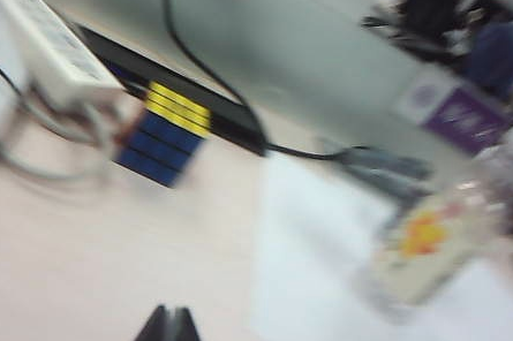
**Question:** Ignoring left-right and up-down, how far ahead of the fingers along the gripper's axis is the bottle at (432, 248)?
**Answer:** 27.7 cm

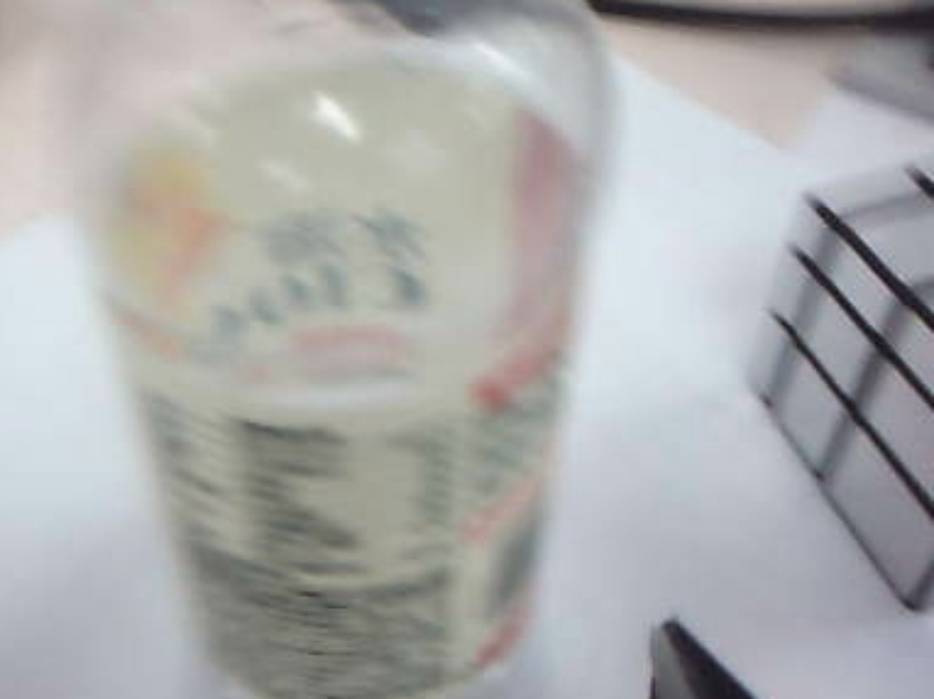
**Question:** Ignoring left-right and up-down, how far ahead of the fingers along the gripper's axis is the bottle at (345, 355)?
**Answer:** 3.1 cm

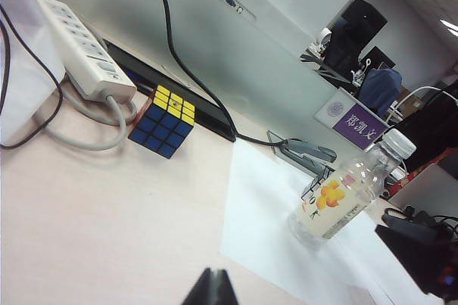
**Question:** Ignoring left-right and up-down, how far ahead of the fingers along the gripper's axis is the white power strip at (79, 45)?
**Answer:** 35.7 cm

